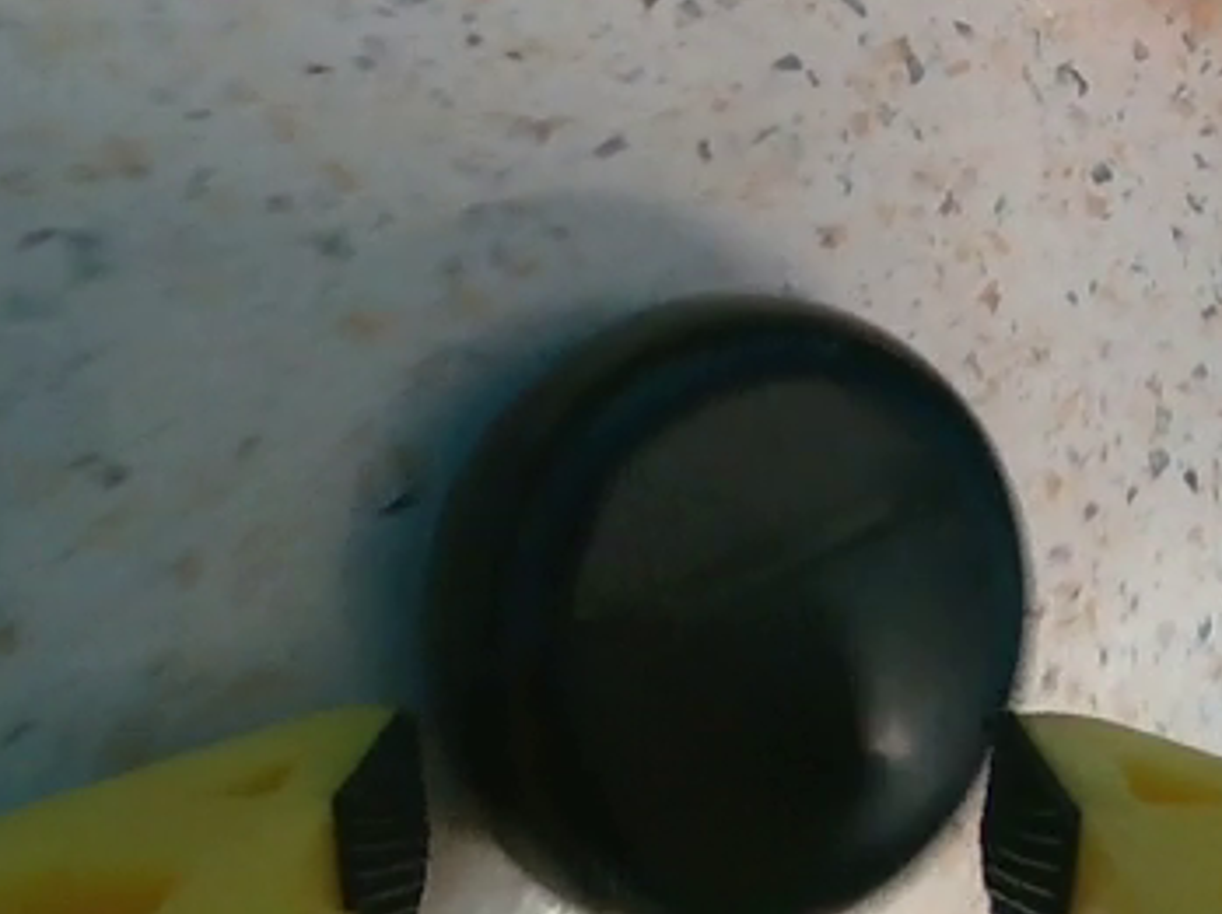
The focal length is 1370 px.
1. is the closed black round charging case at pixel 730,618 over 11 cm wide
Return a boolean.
False
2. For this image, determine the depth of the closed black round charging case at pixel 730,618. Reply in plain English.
The z-distance from the camera to the closed black round charging case at pixel 730,618 is 98 mm.
